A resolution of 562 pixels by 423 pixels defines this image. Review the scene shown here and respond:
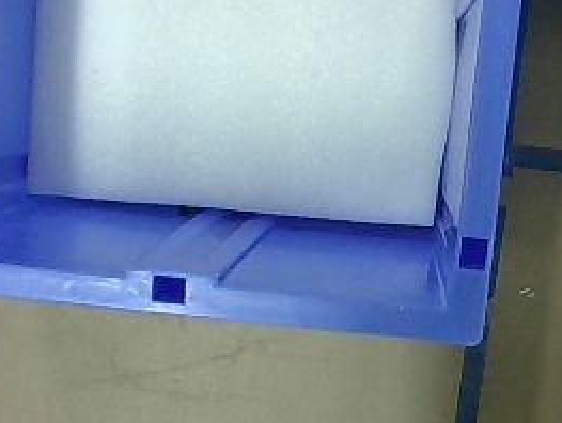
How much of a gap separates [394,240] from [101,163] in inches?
5.03

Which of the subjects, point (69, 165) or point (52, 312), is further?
point (52, 312)

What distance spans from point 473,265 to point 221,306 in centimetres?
8.3

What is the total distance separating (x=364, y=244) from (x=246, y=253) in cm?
5.5

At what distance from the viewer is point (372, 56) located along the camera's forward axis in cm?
40.9

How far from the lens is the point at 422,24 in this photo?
15.91 inches

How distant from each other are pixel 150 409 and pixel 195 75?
0.535 feet

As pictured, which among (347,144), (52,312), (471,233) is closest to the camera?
(471,233)

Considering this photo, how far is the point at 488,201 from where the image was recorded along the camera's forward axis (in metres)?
0.307

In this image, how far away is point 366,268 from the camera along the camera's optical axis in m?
0.361

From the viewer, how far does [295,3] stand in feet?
1.348

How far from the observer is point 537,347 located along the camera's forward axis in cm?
44.7

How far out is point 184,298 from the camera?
0.328 m

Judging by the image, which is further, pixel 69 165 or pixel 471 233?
pixel 69 165

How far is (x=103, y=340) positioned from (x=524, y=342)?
19.7 centimetres

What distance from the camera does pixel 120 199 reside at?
1.406 ft

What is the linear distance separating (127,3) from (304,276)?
0.150 m

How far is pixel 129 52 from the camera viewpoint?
423 millimetres

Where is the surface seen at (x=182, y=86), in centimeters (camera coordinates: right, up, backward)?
(-4.0, 5.2, -42.1)

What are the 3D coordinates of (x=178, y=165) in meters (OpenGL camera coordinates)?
(-0.043, 0.019, -0.425)

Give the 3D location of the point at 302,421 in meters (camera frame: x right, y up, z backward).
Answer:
(0.010, -0.100, -0.467)

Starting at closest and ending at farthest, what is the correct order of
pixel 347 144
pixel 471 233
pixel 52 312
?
1. pixel 471 233
2. pixel 347 144
3. pixel 52 312

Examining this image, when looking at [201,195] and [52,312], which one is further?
[52,312]
